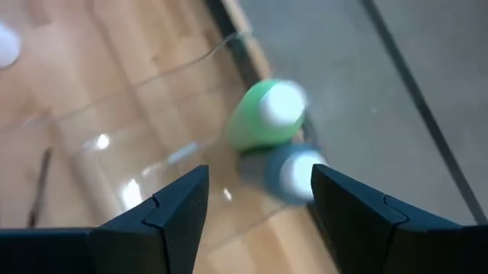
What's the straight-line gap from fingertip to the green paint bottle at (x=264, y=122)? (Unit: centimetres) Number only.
7
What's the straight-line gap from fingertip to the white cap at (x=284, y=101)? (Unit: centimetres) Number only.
7
